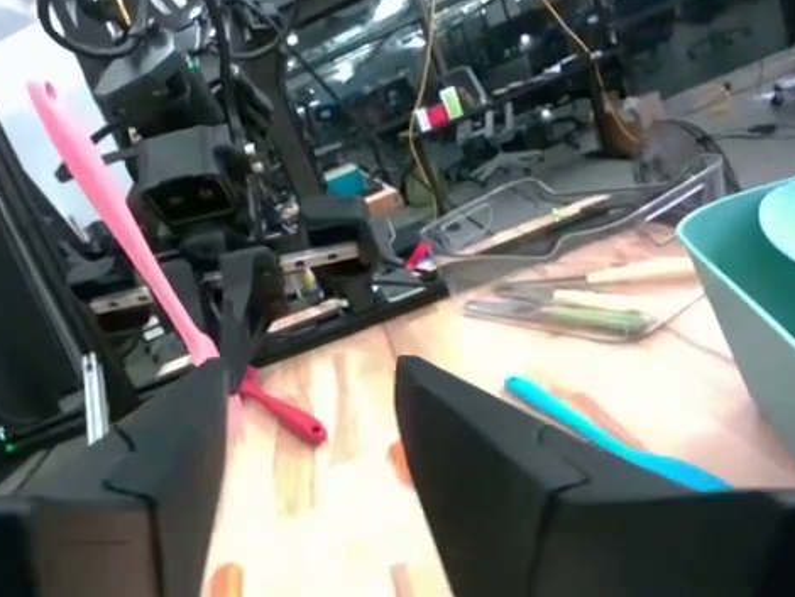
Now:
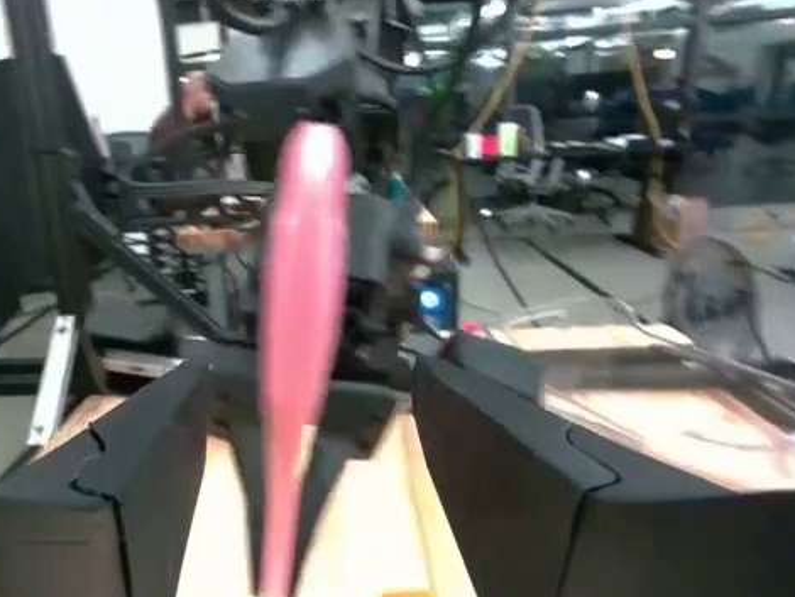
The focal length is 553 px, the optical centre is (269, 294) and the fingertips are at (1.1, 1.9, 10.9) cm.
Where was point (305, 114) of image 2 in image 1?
[159, 94]
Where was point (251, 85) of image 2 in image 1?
[121, 89]
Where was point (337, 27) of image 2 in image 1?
[169, 37]
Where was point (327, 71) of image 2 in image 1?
[163, 62]
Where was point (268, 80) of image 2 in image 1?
[130, 81]
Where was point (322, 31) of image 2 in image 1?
[161, 42]
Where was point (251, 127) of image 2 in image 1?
[132, 117]
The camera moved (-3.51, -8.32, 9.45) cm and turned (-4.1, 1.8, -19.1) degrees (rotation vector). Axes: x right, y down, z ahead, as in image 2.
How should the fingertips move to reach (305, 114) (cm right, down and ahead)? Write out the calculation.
Match in image 1: (159, 94)
Lens distortion: small
With the camera's turn undone = (159, 94) rotated by (4.1, -1.8, 19.1) degrees = (218, 18)
Shift in y = 18 - 114 = -96 px
Pixels from centre = 18 - 294 = -276 px
Depth = (focal length * move down - pixels from centre * move ahead) / shift = (553 * (-8.32) - (-276) * 9.45) / (-96) = (-4600.96 - (-2608.2)) / (-96) = -1992.76 / (-96) = 20.8 cm
Right of the camera = (x - centre x) * depth / focal length = (305 - 269) * 20.8 / 553 = 1.4 cm
Down from the camera = (y - centre y) * depth / focal length = (114 - 294) * 20.8 / 553 = -6.8 cm
Offset = (right, down, depth) - fingertips = (1.4, -6.8, 20.8) - (1.1, 1.9, 10.9) = (0.3, -8.7, 9.9) cm
Between the fingers? no
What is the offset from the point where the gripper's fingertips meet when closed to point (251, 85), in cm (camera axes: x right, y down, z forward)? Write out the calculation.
Match in image 1: (121, 89)
Lens distortion: small
With the camera's turn undone = (121, 89) rotated by (4.1, -1.8, 19.1) degrees = (183, 0)
Shift in y = 0 - 85 = -85 px
Pixels from centre = 0 - 294 = -294 px
Depth = (focal length * move down - pixels from centre * move ahead) / shift = (553 * (-8.32) - (-294) * 9.45) / (-85) = (-4600.96 - (-2778.3)) / (-85) = -1822.66 / (-85) = 21.4 cm
Right of the camera = (x - centre x) * depth / focal length = (251 - 269) * 21.4 / 553 = -0.7 cm
Down from the camera = (y - centre y) * depth / focal length = (85 - 294) * 21.4 / 553 = -8.1 cm
Offset = (right, down, depth) - fingertips = (-0.7, -8.1, 21.4) - (1.1, 1.9, 10.9) = (-1.8, -10.0, 10.5) cm
Between the fingers? no
